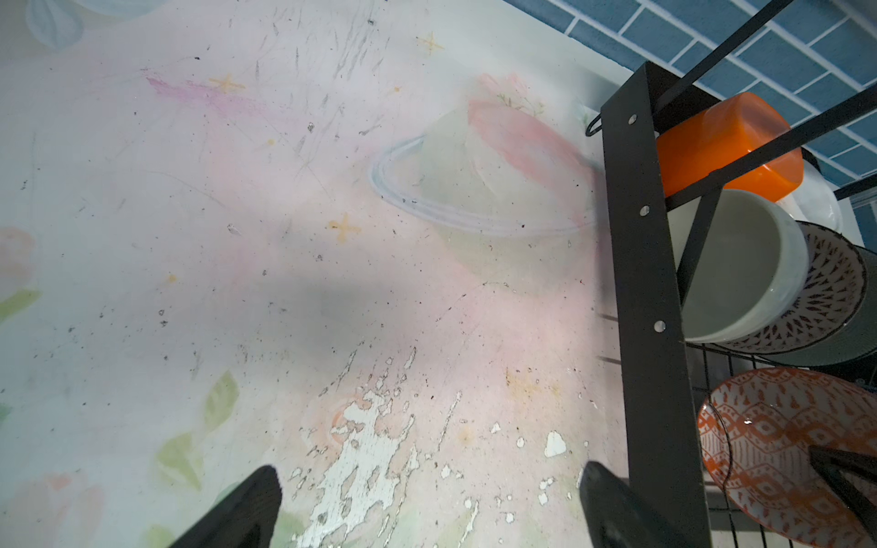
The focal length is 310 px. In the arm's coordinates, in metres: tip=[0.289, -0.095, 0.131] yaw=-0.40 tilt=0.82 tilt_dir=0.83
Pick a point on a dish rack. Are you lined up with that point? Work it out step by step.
Dish rack: at (656, 99)
Going straight down, the gripper lands at: (367, 428)
Error right in the picture ≈ 0.255 m
Error up in the picture ≈ 0.277 m
Picture right, in the arm's axes = (cos(yaw), sin(yaw)) = (cos(-0.40), sin(-0.40)) = (0.921, -0.389)
Picture up, in the arm's axes = (-sin(yaw), cos(yaw)) = (0.389, 0.921)
Move = error right × picture right + error up × picture up = 0.255 × (0.921, -0.389) + 0.277 × (0.389, 0.921) = (0.343, 0.156) m
Goal = tip + move = (0.289, -0.095) + (0.343, 0.156) = (0.632, 0.061) m
Length of the move = √(0.343² + 0.156²) = 0.377 m
Lined up (within 0.02 m)? 0.377 ≥ 0.02, so no
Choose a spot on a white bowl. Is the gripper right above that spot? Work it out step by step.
White bowl: at (750, 275)
Going straight down, the gripper lands at: (367, 428)
Error right in the picture ≈ 0.243 m
Error up in the picture ≈ 0.093 m
Picture right, in the arm's axes = (cos(yaw), sin(yaw)) = (cos(-0.40), sin(-0.40)) = (0.921, -0.389)
Picture up, in the arm's axes = (-sin(yaw), cos(yaw)) = (0.389, 0.921)
Move = error right × picture right + error up × picture up = 0.243 × (0.921, -0.389) + 0.093 × (0.389, 0.921) = (0.260, -0.009) m
Goal = tip + move = (0.289, -0.095) + (0.260, -0.009) = (0.549, -0.104) m
Length of the move = √(0.260² + (-0.009)²) = 0.260 m
Lined up (within 0.02 m)? 0.260 ≥ 0.02, so no
